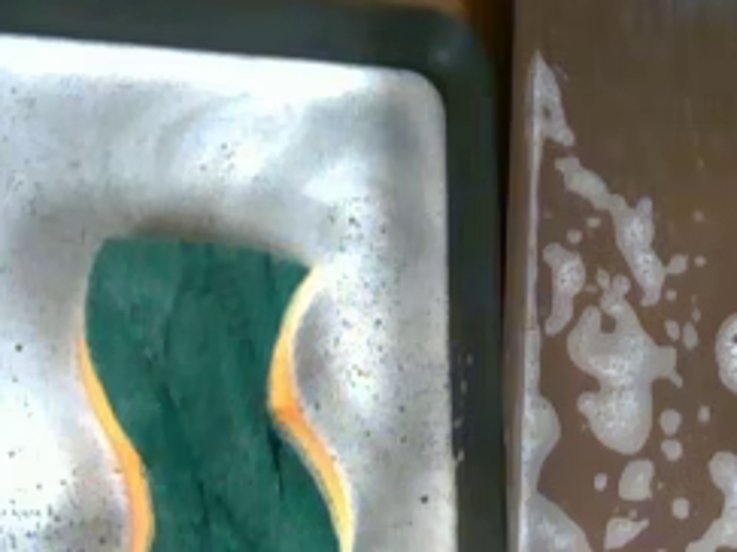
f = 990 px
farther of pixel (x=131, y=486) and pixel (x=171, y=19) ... Pixel (x=171, y=19)
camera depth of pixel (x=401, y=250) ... 34.7cm
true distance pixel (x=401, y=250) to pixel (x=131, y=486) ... 12.0cm
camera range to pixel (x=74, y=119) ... 33.6cm
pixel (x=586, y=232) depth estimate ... 36.3cm
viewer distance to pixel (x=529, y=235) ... 35.8cm
